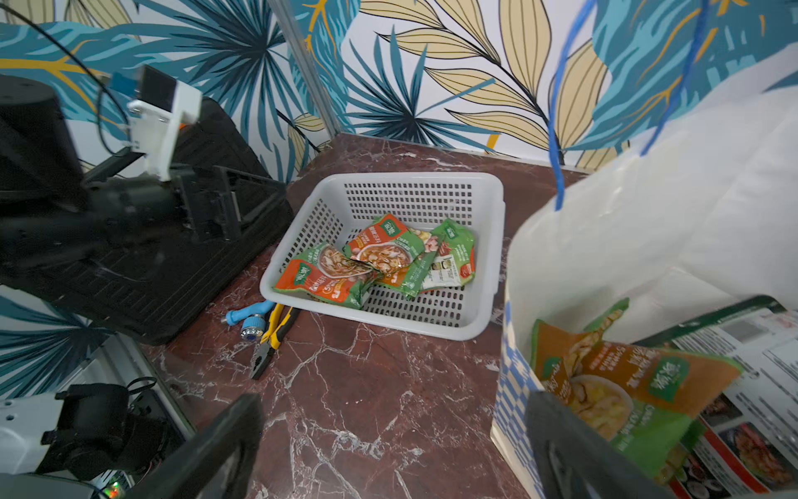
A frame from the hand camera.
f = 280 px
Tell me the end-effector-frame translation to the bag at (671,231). Right 10.6 inches; down 0.9 inches; forward 7.4 inches.
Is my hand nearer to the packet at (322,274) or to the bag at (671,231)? The bag.
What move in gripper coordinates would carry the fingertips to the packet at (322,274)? Left 4.6 inches; down 6.2 inches; forward 12.9 inches.
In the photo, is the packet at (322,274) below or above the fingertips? Above.
